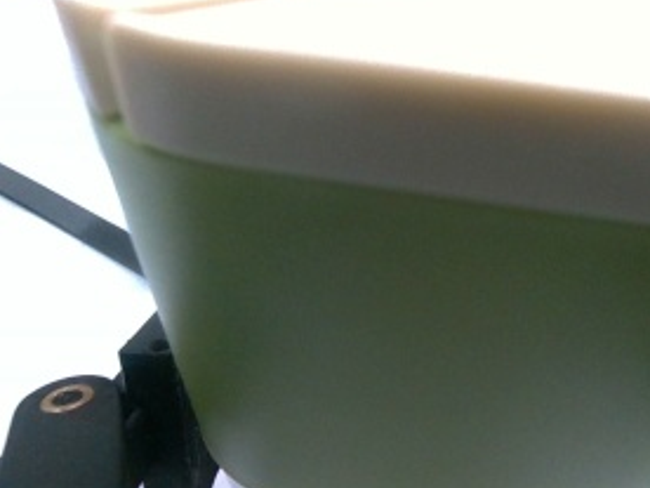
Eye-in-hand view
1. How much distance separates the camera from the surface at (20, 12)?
about 13 in
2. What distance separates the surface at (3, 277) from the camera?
about 7 in
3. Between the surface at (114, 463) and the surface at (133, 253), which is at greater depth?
the surface at (133, 253)
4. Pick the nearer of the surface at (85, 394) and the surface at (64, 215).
the surface at (85, 394)
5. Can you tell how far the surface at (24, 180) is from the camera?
about 9 in
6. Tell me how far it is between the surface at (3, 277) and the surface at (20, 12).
about 9 in
